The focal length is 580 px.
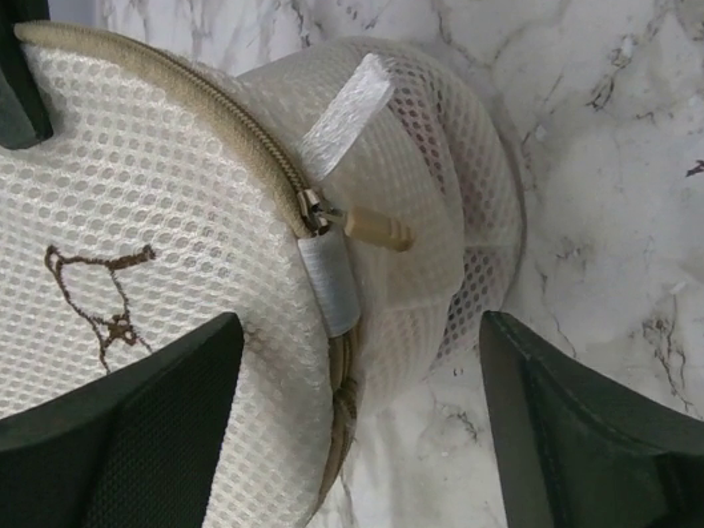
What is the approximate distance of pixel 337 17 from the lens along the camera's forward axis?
0.34m

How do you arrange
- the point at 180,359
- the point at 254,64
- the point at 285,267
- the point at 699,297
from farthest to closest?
the point at 254,64, the point at 699,297, the point at 285,267, the point at 180,359

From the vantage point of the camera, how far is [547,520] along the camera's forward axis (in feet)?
0.30

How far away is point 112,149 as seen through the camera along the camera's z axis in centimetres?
14.7

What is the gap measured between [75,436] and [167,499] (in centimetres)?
3.0

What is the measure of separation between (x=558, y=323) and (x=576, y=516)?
15.8cm

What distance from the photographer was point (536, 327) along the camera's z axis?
0.23 m

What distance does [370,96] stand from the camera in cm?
12.9

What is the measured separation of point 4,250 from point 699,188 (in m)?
0.22

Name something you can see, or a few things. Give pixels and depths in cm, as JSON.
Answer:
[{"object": "zip slider", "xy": [320, 213], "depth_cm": 13.2}]

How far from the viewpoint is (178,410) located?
0.344ft

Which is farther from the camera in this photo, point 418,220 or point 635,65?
point 635,65

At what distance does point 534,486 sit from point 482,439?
0.537 ft

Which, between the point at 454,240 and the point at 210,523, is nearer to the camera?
the point at 210,523

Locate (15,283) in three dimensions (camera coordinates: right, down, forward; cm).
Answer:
(-9.6, 0.6, 17.1)

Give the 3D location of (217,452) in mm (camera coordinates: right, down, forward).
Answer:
(-29, 41, 129)

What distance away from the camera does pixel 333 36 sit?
0.34m

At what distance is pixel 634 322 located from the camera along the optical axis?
0.20 m
